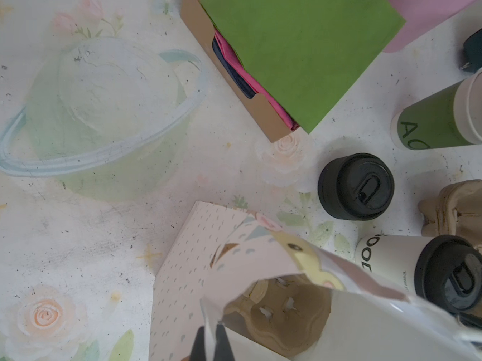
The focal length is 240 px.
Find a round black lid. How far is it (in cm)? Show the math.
Pixel: (355, 180)
Edge pixels: (356, 154), (356, 219)
Apparent span = 219 - 154 = 65 px
Actual span ~ 8.6 cm
Depth = focal length * actual span / apparent span = 240 * 8.6 / 65 = 31.8 cm
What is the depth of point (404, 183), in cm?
39.9
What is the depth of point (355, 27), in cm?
31.5
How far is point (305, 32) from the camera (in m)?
0.309
